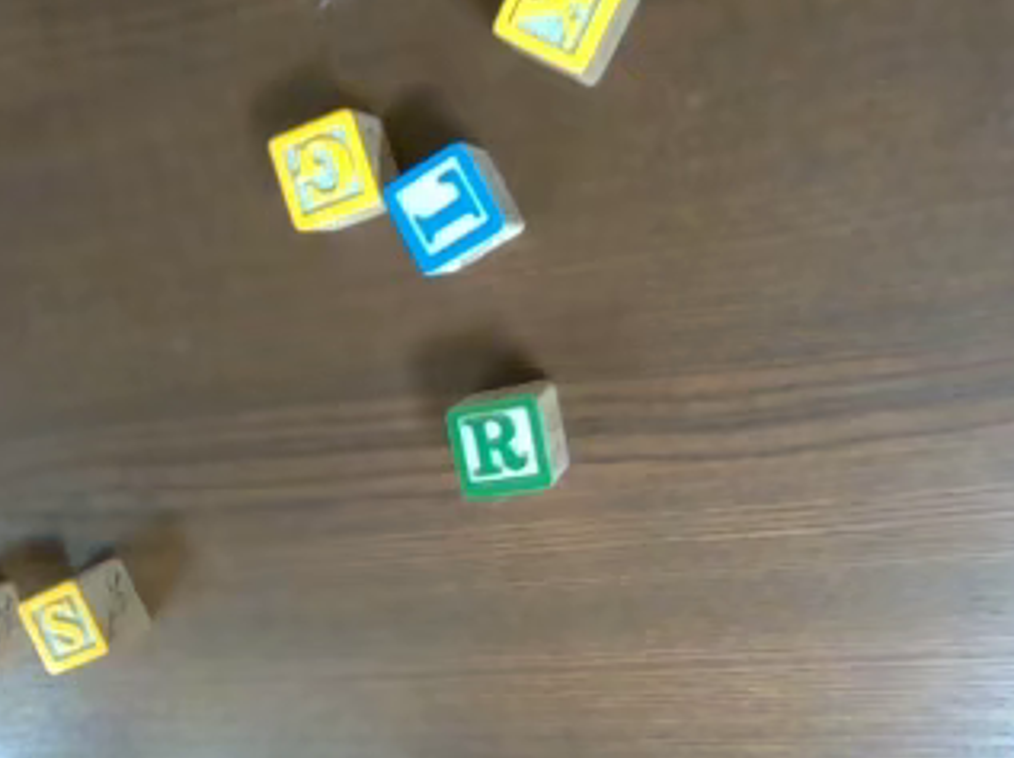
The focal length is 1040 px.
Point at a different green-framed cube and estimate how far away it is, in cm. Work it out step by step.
Position in the image: (510, 439)
Edge pixels: (455, 454), (562, 431)
Size in the image = sqrt((562 - 455)^2 + (454 - 431)^2) = 109 px
True size: about 3.5 cm
Distance from the camera = focal length * true size / size in the image = 1040 * 3.5 / 109 = 33.4 cm
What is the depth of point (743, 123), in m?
0.32
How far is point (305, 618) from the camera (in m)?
0.40
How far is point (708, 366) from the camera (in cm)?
33.6
